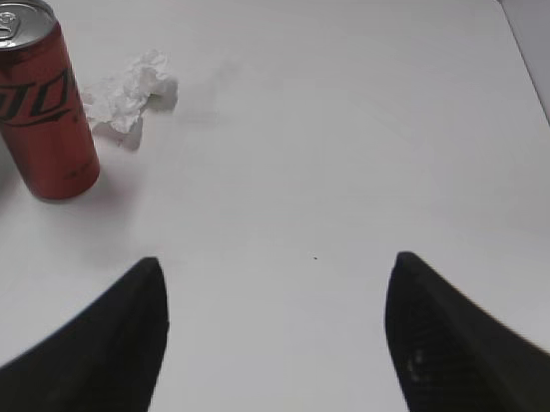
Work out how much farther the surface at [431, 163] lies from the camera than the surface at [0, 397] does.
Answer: 37.4 cm
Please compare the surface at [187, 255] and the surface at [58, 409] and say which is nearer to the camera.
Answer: the surface at [58, 409]
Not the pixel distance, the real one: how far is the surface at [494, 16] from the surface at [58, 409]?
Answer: 67.0 cm
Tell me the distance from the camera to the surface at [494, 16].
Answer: 60.3 cm
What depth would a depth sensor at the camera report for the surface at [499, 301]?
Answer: 36.3 cm
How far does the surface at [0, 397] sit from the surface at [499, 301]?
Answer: 36.2 cm
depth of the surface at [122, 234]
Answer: 36.6 cm
